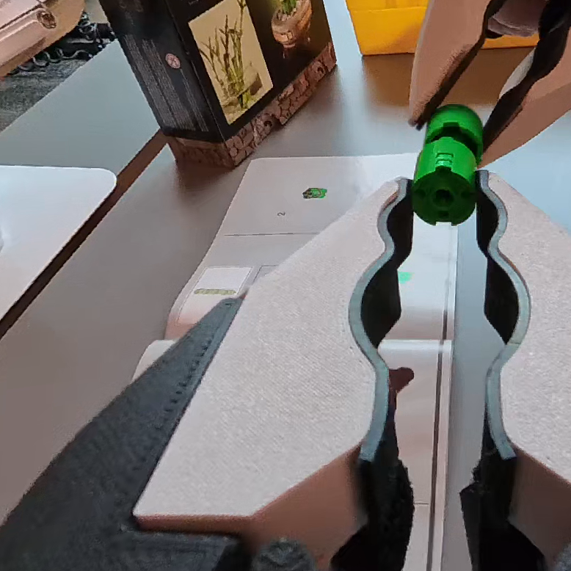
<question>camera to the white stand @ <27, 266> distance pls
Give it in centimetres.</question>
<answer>47.9 centimetres.</answer>
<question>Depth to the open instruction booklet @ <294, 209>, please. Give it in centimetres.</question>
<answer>45.6 centimetres.</answer>
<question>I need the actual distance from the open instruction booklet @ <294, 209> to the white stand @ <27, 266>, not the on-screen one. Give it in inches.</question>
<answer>7.3 inches.</answer>
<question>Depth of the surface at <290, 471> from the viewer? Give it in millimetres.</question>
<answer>73 millimetres.</answer>
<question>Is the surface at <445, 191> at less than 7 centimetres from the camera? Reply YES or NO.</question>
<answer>NO.</answer>
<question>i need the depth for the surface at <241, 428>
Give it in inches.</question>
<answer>3.2 inches.</answer>
